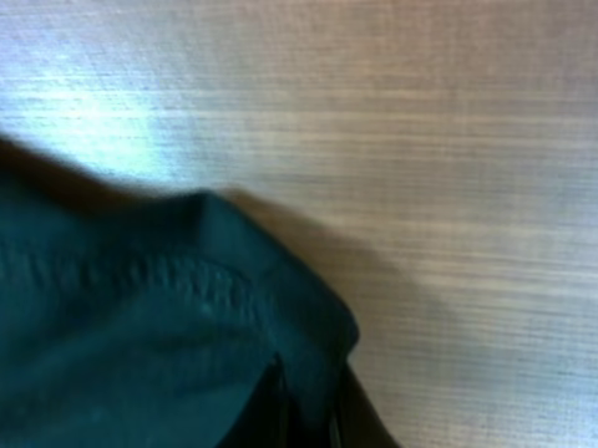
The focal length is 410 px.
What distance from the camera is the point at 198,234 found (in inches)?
3.98

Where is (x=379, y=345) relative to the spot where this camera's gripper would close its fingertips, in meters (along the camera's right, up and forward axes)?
(0.016, 0.005, 0.004)

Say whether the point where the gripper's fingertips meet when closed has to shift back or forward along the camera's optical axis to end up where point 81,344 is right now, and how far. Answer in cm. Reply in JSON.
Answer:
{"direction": "forward", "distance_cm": 1.9}

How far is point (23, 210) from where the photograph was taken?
0.356 feet

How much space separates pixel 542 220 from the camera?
87 millimetres

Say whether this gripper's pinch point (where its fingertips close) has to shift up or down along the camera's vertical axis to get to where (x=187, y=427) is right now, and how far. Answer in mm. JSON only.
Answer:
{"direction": "down", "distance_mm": 21}

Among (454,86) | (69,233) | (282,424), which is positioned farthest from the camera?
(69,233)

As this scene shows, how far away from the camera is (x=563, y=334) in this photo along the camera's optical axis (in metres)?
0.09

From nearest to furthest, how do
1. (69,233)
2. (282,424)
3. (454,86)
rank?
(282,424), (454,86), (69,233)

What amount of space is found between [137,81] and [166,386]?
0.261 ft

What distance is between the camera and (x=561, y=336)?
90 millimetres

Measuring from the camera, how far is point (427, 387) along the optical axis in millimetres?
98

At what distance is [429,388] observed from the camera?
0.10m

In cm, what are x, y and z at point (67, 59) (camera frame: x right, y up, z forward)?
(-5.8, 4.1, 10.2)

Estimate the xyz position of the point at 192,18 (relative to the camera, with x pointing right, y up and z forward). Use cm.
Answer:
(-2.5, 4.8, 9.4)

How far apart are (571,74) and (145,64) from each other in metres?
0.10

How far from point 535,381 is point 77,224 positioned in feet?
0.39

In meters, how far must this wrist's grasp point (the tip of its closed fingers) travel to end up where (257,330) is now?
0.02

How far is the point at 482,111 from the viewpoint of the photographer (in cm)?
8.6

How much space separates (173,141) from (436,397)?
0.296 ft

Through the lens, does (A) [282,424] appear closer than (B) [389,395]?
Yes

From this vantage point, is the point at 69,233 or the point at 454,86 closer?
the point at 454,86

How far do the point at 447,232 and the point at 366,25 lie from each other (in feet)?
0.16

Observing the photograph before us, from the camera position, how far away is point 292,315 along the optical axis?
0.10 metres

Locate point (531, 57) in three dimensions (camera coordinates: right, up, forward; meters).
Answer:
(0.049, 0.035, 0.082)

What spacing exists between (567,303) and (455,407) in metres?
0.04

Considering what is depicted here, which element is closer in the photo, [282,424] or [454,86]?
[282,424]
